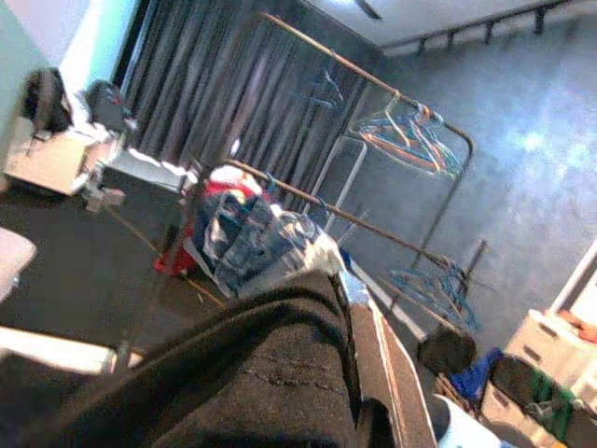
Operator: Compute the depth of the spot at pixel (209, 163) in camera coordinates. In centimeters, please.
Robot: I'd estimate 92.5 cm.
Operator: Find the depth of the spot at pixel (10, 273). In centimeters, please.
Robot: 104.9 cm from the camera.
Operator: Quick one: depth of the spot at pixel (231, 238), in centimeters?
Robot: Approximately 102.0 cm.
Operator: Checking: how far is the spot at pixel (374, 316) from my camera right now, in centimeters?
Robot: I'd estimate 8.5 cm.
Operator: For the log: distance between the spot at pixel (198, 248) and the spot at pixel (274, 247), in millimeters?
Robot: Just about 205 mm.
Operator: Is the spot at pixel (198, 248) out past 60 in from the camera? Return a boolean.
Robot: false
